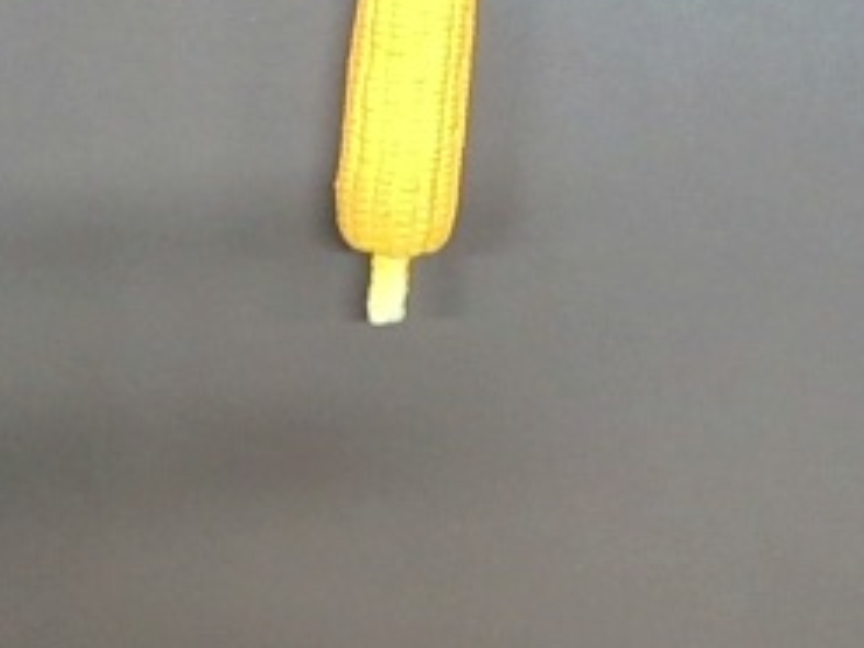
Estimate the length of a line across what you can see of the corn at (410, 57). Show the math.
Physical size ~ 4.6 cm
Edge pixels: (353, 52), (471, 64)
Size in the image = sqrt((471 - 353)**2 + (64 - 52)**2) = 119 px
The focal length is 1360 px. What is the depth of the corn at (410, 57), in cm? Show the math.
Distance = focal length * physical size / size in the image = 1360 * 4.6 / 119 = 52.6 cm
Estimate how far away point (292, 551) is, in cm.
60.7
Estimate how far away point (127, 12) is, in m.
0.568
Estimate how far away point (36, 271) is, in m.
0.589
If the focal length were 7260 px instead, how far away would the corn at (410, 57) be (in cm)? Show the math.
Distance = focal length * physical size / size in the image = 7260 * 4.6 / 119 = 280.6 cm
